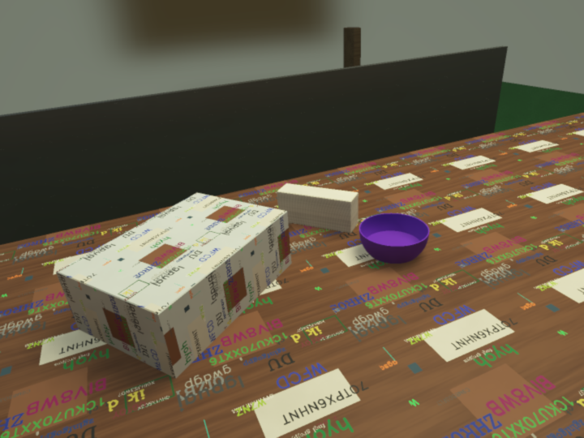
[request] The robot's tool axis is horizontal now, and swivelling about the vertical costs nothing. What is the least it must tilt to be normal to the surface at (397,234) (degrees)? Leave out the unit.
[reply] 88
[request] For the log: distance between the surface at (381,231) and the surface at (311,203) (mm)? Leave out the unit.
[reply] 98
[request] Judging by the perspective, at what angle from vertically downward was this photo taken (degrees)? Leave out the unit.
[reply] 63
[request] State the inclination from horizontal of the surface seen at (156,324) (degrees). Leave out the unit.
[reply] 90
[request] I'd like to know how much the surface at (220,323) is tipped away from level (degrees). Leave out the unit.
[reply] 90
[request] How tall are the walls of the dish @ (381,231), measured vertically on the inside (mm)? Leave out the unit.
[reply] 22
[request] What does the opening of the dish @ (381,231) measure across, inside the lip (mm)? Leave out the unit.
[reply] 77
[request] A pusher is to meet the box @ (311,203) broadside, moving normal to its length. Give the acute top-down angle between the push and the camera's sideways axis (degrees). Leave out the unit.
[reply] 62
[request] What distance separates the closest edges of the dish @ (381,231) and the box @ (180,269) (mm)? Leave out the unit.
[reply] 83
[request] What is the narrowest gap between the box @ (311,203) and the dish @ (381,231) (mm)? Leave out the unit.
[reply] 23
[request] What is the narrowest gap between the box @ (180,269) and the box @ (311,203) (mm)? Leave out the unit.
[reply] 85
